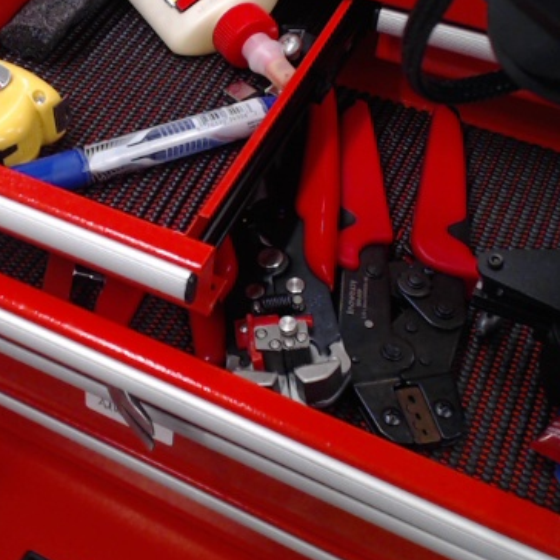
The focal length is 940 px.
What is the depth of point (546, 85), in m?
0.186
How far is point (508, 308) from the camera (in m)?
0.348
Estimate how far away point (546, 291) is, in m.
0.330
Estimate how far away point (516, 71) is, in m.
0.191
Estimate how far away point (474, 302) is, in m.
0.357
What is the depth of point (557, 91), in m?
0.184
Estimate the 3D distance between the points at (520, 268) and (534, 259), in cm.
0.6
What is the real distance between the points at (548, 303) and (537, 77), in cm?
16.4
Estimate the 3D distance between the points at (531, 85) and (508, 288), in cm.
16.5
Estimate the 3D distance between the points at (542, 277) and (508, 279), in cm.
1.1
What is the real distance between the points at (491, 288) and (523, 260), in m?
0.017
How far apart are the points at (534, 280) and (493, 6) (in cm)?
16.5
